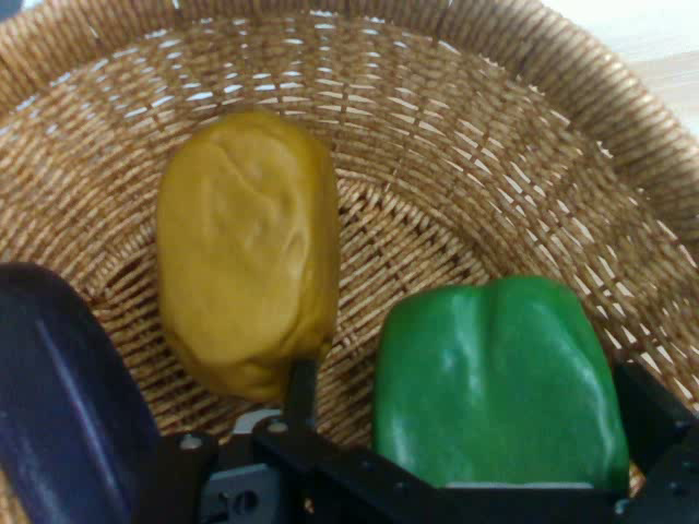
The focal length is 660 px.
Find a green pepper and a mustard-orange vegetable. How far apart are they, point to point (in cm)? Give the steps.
Green pepper: at (497, 382), depth ≈ 16.1 cm
Mustard-orange vegetable: at (246, 251), depth ≈ 18.1 cm
Difference across the image ≈ 7.2 cm
Depth difference = 18.1 - 16.1 = 2.0 cm
Total distance = √(difference across the image² + depth difference²) = √(7.2² + 2.0²) = 7.5 cm
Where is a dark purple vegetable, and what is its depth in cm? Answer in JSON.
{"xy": [60, 382], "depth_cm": 19.8}
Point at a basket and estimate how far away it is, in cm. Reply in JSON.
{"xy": [492, 131], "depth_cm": 20.7}
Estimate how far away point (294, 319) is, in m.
0.18
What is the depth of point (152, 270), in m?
0.24
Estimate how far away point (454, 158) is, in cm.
22.1
